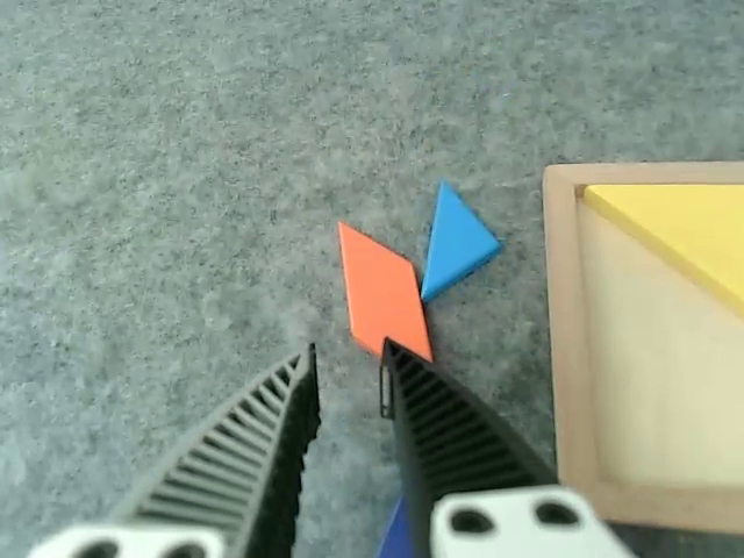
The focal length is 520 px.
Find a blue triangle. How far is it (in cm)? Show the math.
Position in the image: (456, 238)
Endpoints: (430, 241), (497, 252)
Size in the image = √((497 - 430)² + (252 - 241)²) = 68 px
True size ≈ 2.4 cm
Distance from the camera = focal length × true size / size in the image = 520 × 2.4 / 68 = 18.4 cm
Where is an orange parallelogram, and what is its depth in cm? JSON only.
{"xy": [383, 292], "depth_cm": 18.4}
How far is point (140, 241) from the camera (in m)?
0.216
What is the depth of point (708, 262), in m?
0.171
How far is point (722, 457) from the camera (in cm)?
15.3
